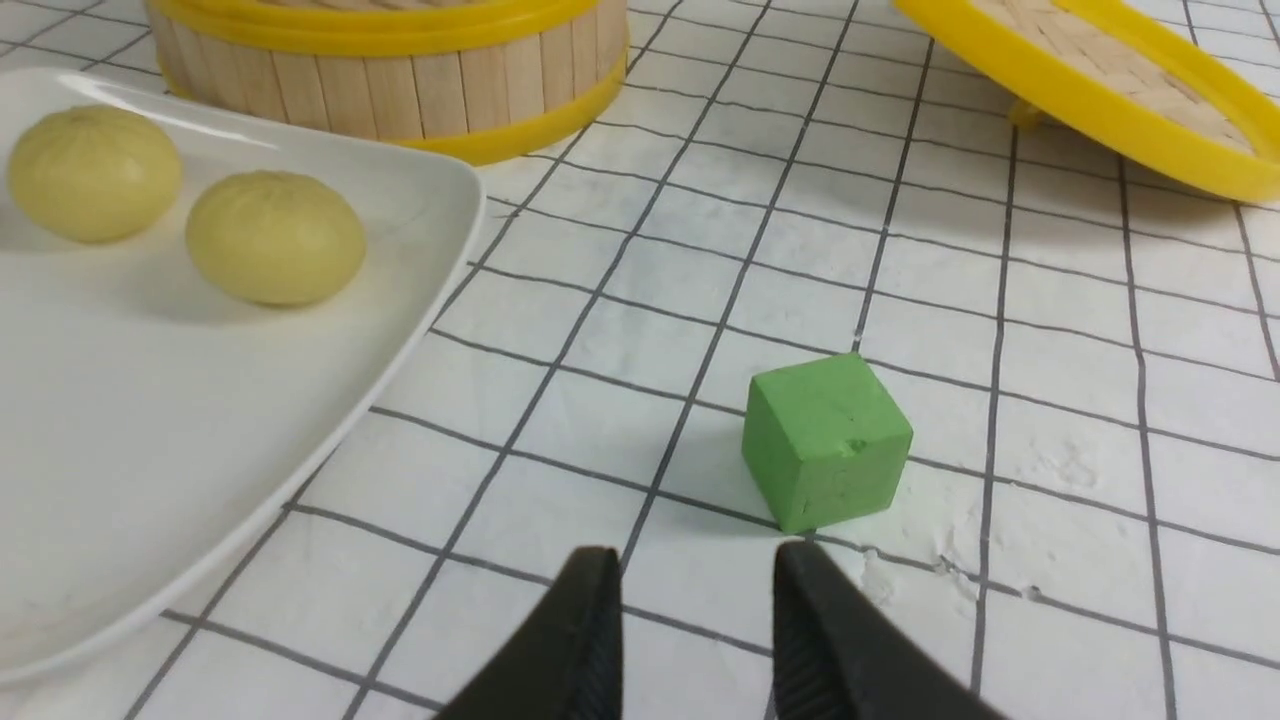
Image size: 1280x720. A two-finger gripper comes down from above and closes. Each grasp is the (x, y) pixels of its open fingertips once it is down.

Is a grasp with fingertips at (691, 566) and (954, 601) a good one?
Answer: No

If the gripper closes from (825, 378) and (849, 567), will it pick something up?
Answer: Yes

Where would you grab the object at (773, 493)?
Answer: [[704, 395], [948, 548]]

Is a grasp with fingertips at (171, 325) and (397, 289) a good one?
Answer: No

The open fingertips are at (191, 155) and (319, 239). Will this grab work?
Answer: No

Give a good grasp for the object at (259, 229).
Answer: [[161, 282], [399, 240]]

